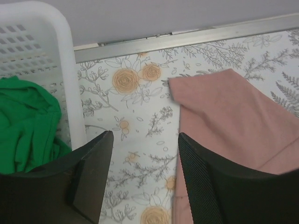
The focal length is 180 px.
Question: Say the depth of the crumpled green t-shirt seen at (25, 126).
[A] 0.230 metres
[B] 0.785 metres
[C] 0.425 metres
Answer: [A] 0.230 metres

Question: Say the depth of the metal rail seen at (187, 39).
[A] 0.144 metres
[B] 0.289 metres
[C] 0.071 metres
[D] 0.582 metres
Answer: [B] 0.289 metres

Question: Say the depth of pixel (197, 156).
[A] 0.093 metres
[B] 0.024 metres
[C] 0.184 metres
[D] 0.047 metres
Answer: [A] 0.093 metres

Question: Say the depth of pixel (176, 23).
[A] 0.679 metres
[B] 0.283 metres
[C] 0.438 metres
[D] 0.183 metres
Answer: [B] 0.283 metres

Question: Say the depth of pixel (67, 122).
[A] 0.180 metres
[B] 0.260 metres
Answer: [B] 0.260 metres

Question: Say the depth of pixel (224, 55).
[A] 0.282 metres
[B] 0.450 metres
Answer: [A] 0.282 metres

